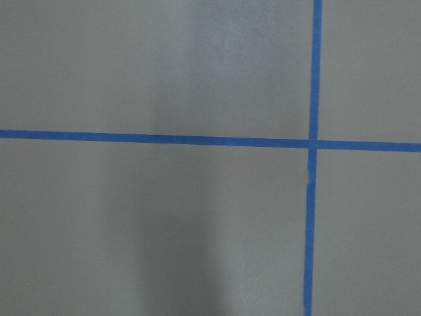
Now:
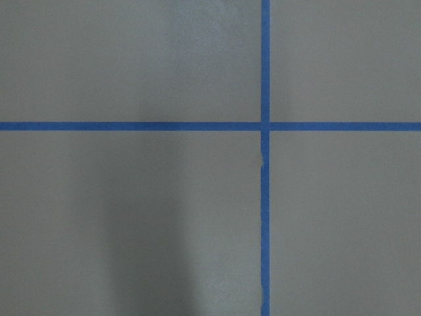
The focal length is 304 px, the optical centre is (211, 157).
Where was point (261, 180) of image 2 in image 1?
[307, 198]
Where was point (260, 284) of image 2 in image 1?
[302, 304]
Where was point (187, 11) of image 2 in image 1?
[239, 28]
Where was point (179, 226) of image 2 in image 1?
[222, 240]
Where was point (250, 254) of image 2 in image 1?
[293, 273]
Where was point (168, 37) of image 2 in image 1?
[219, 53]
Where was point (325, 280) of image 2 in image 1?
[370, 305]
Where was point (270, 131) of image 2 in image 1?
[318, 150]
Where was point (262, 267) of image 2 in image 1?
[305, 287]
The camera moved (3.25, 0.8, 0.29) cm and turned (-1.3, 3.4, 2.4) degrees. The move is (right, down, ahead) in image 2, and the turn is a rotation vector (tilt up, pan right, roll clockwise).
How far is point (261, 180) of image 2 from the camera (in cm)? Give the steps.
In image 1: (307, 198)
Lens distortion: small
With the camera's turn undone = (307, 198) rotated by (1.3, -3.4, -2.4) degrees = (289, 187)
Disparity in x = 289 - 261 = 28 px
Pixels from centre = 289 - 211 = 78 px
Depth = (focal length × move right - pixels from centre × move ahead) / disparity = (304 × 3.25 - 78 × 0.29) / 28 = (988 - 22.62) / 28 = 965.38 / 28 = 34.5 cm
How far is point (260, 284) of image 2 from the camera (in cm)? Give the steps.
In image 1: (302, 304)
Lens distortion: small
With the camera's turn undone = (302, 304) rotated by (1.3, -3.4, -2.4) degrees = (288, 290)
Disparity in x = 288 - 260 = 28 px
Pixels from centre = 288 - 211 = 77 px
Depth = (focal length × move right - pixels from centre × move ahead) / disparity = (304 × 3.25 - 77 × 0.29) / 28 = (988 - 22.33) / 28 = 965.67 / 28 = 34.5 cm
